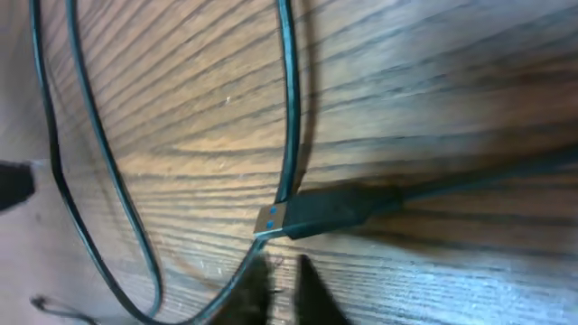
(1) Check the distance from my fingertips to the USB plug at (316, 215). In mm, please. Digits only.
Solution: 21
